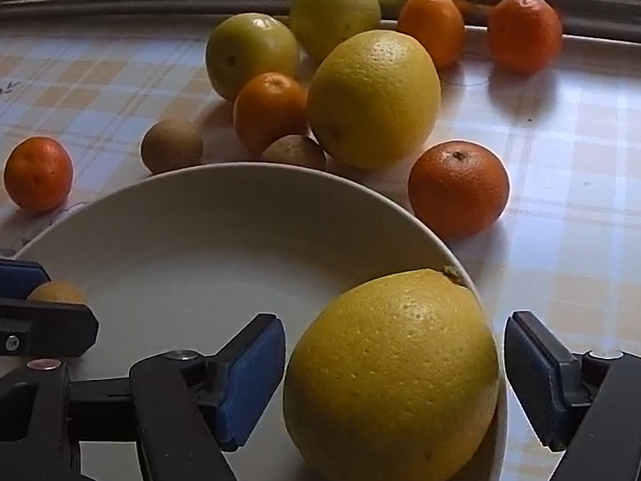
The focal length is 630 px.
Input: When swapping the small orange at <458, 179> and the green-yellow fruit at <248, 46>, which object travels toward the right of the frame: the green-yellow fruit at <248, 46> or the small orange at <458, 179>?
Output: the green-yellow fruit
Input: Which way should the small orange at <458, 179> slide to get closer to the centre of the photo, left or right?
Output: left
Input: To stop the green-yellow fruit at <248, 46> from being pushed sideways into the lemon at <374, 96>, which side of the green-yellow fruit at <248, 46> should a stopper go on, left or right, as the camera sees it?
Output: right
Input: Reading the picture upward from its lower edge, which comes last, the small orange at <458, 179> or the lemon at <374, 96>?
Output: the lemon
Input: If the image were displayed upside down on a monitor, which of the small orange at <458, 179> or the lemon at <374, 96> would a viewer see further down the screen?
Output: the lemon
